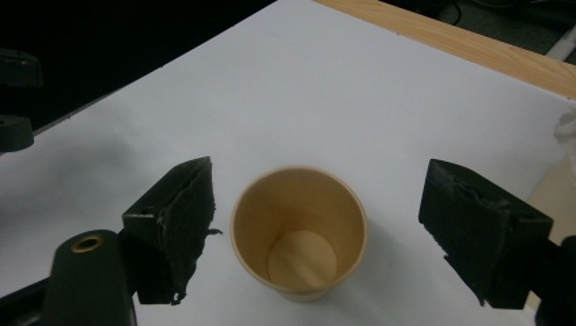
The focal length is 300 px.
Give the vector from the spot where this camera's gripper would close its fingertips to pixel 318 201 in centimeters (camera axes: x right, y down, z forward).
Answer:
(1.2, 1.7, 8.7)

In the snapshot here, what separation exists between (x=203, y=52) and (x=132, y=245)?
376 mm

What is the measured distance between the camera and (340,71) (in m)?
0.352

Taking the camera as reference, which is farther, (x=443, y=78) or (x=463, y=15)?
(x=463, y=15)

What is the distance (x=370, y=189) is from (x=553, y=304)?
0.198 meters

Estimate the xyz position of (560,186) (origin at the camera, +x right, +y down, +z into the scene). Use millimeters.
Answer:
(199, 17, 212)

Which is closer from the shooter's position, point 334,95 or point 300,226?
point 300,226

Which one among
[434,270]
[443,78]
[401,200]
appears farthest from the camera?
[443,78]

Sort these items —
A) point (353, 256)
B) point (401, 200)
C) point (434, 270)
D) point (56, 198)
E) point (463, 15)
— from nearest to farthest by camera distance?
point (353, 256) → point (434, 270) → point (401, 200) → point (56, 198) → point (463, 15)

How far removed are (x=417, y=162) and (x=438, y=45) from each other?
0.213 metres

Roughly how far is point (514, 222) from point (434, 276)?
0.174 m

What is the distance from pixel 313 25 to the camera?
0.412 meters

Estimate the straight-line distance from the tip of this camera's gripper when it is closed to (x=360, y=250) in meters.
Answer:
0.057

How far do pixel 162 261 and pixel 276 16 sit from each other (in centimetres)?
43.5

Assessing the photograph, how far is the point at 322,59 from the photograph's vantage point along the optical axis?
0.367 meters

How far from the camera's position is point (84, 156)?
1.000 ft

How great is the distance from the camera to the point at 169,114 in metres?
0.331

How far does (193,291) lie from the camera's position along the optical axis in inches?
8.70

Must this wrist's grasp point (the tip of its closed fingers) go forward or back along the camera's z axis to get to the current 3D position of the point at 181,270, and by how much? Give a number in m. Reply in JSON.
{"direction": "back", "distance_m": 0.039}

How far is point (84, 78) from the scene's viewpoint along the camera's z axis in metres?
0.431

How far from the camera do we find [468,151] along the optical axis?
0.273m

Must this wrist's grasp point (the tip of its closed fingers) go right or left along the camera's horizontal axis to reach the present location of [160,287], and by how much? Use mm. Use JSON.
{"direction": "left", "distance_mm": 39}

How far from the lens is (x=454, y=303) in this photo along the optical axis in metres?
0.203

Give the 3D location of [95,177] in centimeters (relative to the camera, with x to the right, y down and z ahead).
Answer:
(-18.8, 1.3, 28.9)

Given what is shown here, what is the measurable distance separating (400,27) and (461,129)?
20.7 cm

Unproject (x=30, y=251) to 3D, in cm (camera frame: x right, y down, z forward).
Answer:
(-21.8, 7.5, 24.9)

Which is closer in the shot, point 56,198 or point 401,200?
point 401,200
